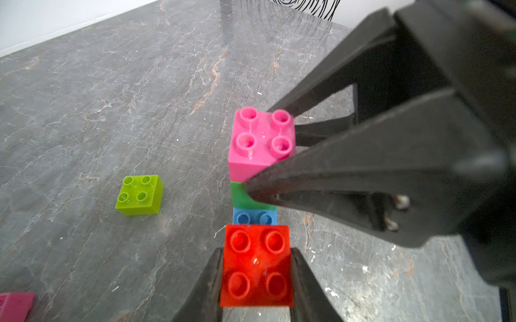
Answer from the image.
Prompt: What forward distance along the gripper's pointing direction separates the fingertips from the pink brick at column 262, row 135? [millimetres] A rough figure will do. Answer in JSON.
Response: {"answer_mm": 22}

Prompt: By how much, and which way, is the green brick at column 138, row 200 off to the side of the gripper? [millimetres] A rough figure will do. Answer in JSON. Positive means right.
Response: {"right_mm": -107}

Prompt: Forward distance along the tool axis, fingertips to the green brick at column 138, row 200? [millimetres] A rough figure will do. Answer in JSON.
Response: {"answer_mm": 69}

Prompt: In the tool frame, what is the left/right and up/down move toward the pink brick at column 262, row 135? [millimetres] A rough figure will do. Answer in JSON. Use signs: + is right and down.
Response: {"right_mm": 3, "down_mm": -59}

